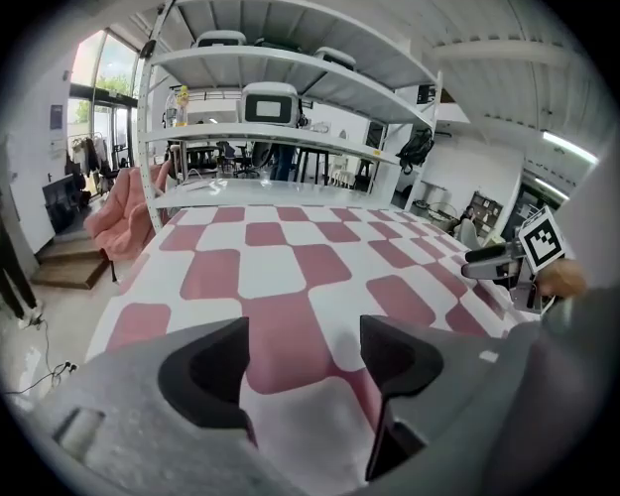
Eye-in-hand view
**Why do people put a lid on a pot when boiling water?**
The lid traps heat, so the water boils faster.

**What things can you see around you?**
Checkered tabletop, white shelves, pink armchair, gripper jaws, windows

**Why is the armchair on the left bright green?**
It isn't green; it's pink.

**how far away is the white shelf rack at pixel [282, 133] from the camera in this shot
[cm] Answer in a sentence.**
Its depth is about 64.6 cm.

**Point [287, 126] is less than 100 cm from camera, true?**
yes

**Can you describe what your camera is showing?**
A gripper is held over a table with a pink and white checkered surface, with a white shelving unit behind it in a bright room.

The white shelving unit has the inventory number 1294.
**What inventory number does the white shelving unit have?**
1294

